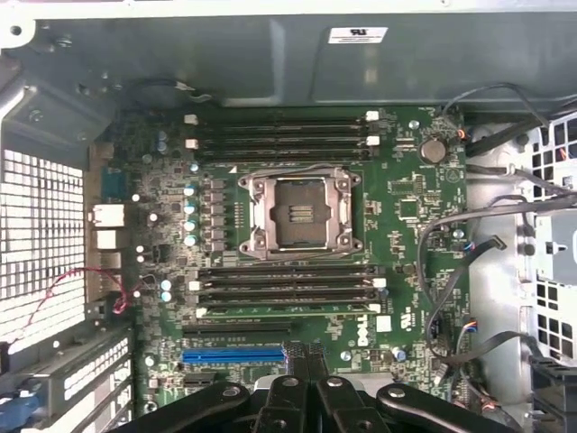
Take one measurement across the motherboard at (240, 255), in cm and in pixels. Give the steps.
Actual size: about 25.0 cm
Edge pixels: (125, 261), (415, 246)
Apparent size = sqrt((415 - 125)^2 + (261 - 246)^2) = 290 px
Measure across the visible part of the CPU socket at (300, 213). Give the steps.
Actual size: about 8.6 cm
Edge pixels: (250, 215), (352, 211)
Apparent size = sqrt((352 - 250)^2 + (215 - 211)^2) = 102 px
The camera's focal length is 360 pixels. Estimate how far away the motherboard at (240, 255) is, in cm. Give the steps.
Depth = focal length * actual size / apparent size = 360 * 25.0 / 290 = 31.0 cm
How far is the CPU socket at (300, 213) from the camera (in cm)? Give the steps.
Depth = focal length * actual size / apparent size = 360 * 8.6 / 102 = 30.4 cm
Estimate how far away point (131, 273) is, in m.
0.301
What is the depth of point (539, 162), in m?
0.311
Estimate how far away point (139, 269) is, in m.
0.302
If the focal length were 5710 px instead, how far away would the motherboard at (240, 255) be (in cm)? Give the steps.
Depth = focal length * actual size / apparent size = 5710 * 25.0 / 290 = 492.2 cm
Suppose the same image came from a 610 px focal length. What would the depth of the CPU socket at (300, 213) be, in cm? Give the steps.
Depth = focal length * actual size / apparent size = 610 * 8.6 / 102 = 51.4 cm
